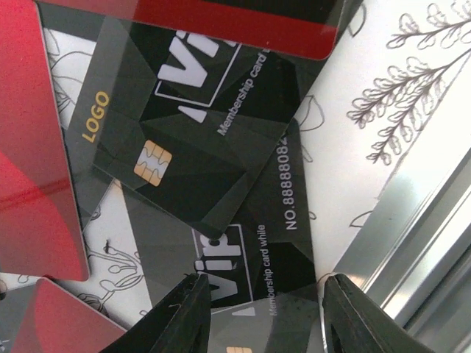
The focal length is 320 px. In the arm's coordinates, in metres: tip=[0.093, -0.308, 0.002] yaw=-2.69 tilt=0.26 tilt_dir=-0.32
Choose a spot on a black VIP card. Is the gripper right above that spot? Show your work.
Black VIP card: at (190, 97)
Where the gripper would land: (268, 290)
Offset right in the image ≈ -0.018 m
Offset up in the image ≈ 0.057 m
Image right, in the arm's axes = (cos(yaw), sin(yaw)) = (cos(-2.69), sin(-2.69)) = (-0.900, -0.436)
Image up, in the arm's axes = (-sin(yaw), cos(yaw)) = (0.436, -0.900)
Move = offset right * image right + offset up * image up = -0.018 * (-0.900, -0.436) + 0.057 * (0.436, -0.900) = (0.041, -0.043) m
New position = tip + move = (0.093, -0.308) + (0.041, -0.043) = (0.134, -0.351) m
Length of the move = sqrt(0.041^2 + (-0.043)^2) = 0.059 m
Lined up (within 0.02 m)? 0.059 >= 0.02, so no
